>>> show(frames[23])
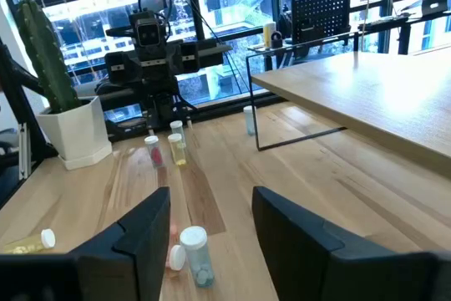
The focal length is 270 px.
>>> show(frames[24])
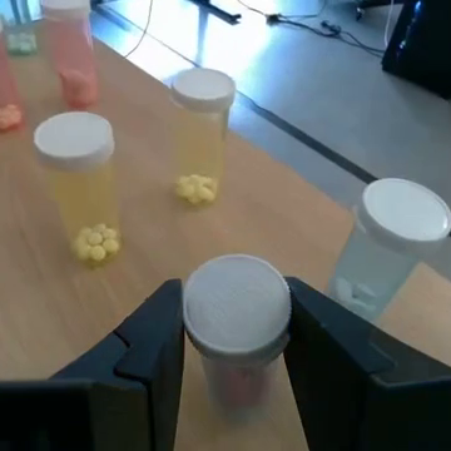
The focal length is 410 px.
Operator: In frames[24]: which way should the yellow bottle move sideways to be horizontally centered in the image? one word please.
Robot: Right.
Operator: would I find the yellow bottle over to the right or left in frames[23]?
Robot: Left.
